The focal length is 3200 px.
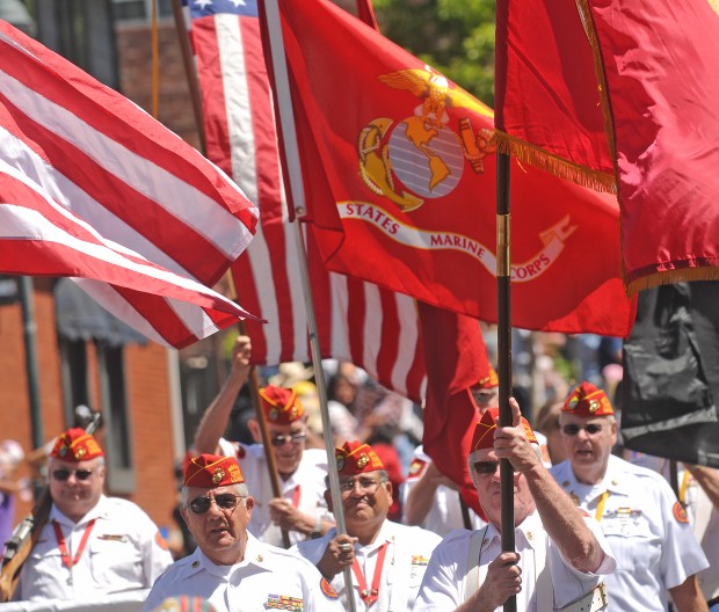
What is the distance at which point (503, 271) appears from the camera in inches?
486

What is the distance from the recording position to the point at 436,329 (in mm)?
16417

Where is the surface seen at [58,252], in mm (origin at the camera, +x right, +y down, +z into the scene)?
(-1293, -232, 13759)

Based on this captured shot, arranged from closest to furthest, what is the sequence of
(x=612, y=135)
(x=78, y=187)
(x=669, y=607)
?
(x=612, y=135) → (x=78, y=187) → (x=669, y=607)

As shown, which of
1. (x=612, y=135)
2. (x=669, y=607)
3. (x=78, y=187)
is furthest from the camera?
(x=669, y=607)

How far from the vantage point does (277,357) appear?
691 inches

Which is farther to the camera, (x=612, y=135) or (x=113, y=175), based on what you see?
(x=113, y=175)

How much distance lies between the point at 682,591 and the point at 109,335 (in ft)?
74.4

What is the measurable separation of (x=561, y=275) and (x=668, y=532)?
142 cm

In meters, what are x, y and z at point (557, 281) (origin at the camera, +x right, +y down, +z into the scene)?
(0.99, -0.13, 16.06)

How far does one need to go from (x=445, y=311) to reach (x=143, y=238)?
2.22m

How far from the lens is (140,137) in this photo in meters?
15.0

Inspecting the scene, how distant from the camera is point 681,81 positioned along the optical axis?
12.1 m

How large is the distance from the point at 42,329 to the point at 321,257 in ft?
74.9

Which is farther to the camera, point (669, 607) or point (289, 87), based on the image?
point (669, 607)

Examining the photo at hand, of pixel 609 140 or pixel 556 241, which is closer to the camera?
pixel 609 140

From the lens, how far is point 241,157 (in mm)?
17201

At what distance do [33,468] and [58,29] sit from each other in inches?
689

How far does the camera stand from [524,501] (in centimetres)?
1317

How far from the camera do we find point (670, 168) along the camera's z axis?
11.7 m

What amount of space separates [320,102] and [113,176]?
1.26m

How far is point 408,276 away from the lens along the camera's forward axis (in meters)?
15.8

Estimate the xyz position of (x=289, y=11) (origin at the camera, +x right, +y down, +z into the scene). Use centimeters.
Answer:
(-34, -143, 1548)
